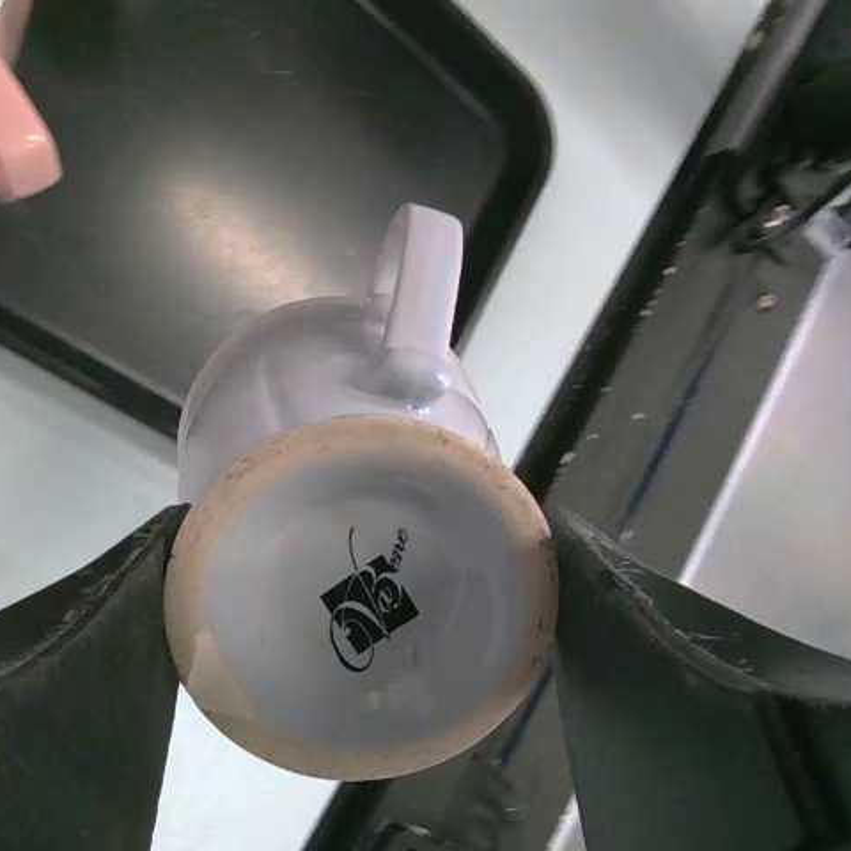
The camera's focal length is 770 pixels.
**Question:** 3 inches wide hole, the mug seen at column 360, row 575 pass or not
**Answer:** Yes

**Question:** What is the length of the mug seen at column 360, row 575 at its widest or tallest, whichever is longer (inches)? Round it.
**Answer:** 4 inches

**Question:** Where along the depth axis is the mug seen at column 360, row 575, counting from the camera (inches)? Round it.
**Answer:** 5 inches

